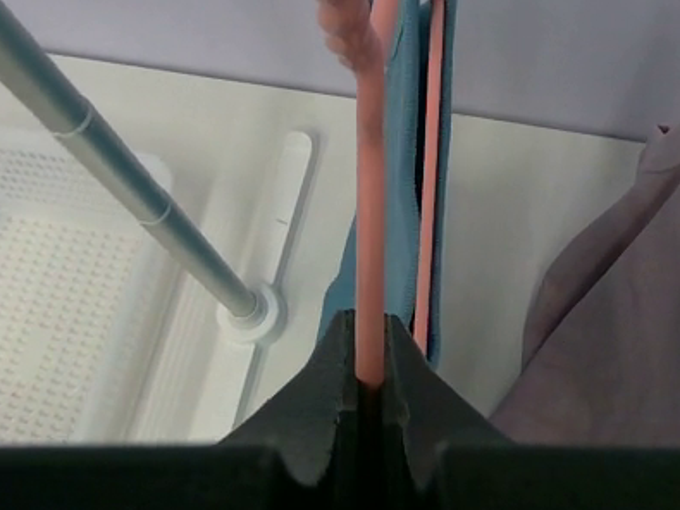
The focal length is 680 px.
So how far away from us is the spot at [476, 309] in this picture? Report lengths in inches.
23.4 in
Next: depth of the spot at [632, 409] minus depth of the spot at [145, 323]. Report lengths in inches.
-7.4 in
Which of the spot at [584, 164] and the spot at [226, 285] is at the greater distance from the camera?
The spot at [584, 164]
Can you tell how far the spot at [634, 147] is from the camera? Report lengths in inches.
24.6 in
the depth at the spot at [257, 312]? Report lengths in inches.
23.0 in
